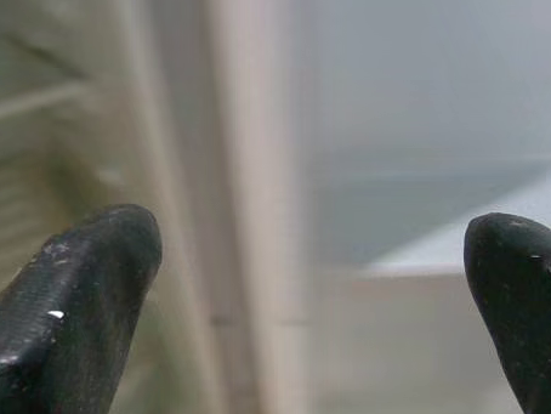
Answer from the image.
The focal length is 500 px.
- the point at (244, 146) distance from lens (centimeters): 30.9
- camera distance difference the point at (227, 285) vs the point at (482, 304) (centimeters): 31.1
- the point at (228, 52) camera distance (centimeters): 28.3
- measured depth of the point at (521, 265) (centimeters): 8.0
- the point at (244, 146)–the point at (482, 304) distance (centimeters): 23.0
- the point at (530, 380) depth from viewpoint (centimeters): 7.7
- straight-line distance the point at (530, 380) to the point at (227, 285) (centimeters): 34.0
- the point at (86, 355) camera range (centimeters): 6.8
